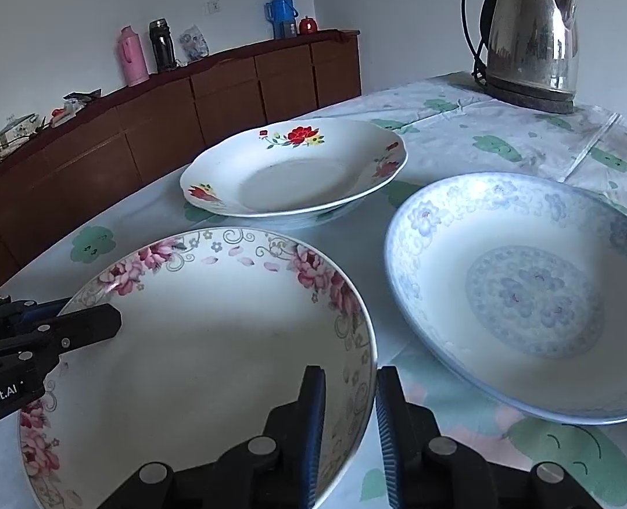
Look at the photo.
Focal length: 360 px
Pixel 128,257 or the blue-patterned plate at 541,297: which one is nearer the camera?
the blue-patterned plate at 541,297
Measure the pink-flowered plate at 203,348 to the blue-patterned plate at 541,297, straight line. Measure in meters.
0.178 m
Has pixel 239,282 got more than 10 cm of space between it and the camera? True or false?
true
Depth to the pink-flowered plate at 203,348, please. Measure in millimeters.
168 mm
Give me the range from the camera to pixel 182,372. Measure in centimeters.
15.9 cm
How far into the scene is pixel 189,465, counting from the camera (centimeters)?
12.2 cm
